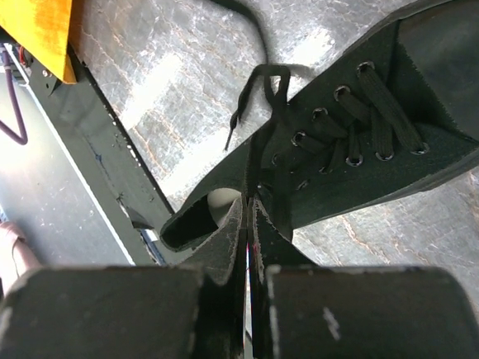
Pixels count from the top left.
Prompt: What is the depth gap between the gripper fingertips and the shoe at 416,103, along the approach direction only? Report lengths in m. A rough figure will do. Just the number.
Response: 0.03

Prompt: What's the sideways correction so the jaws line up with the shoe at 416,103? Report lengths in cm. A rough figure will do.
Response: right: 8

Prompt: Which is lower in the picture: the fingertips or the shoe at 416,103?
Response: the fingertips

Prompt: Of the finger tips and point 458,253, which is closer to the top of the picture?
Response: the finger tips

